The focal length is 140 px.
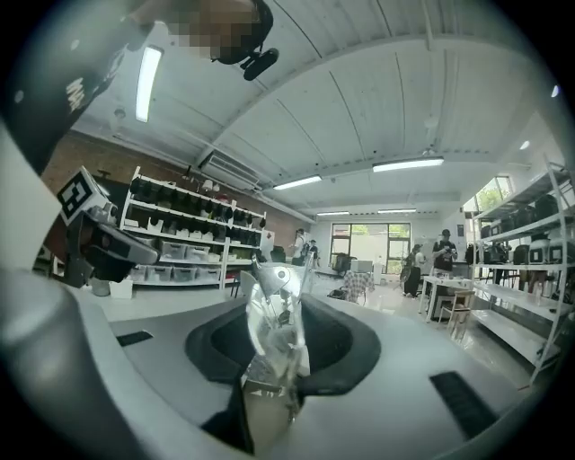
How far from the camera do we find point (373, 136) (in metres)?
1.673

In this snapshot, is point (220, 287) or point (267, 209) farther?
point (267, 209)

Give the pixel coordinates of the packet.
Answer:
[274, 325]

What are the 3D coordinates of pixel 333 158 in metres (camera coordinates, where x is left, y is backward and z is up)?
(-0.964, -2.435, 1.382)

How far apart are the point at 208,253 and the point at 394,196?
5009 mm

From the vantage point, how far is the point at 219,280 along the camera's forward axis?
2.650 meters

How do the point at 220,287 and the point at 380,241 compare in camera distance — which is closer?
the point at 220,287

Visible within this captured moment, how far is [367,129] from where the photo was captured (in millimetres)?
1591

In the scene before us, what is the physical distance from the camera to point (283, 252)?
3.702 meters

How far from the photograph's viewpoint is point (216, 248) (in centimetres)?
280.2

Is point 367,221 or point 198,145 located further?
point 367,221

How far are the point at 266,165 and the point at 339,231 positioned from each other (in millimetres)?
3842

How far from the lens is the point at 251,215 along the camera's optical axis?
332.8 centimetres

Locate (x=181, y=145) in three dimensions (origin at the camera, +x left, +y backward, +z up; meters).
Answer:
(2.225, -2.232, 1.769)

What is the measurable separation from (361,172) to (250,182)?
253.4 cm

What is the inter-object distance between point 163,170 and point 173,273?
2.150 metres

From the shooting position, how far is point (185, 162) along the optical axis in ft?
8.203

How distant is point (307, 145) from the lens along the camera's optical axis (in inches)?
87.01
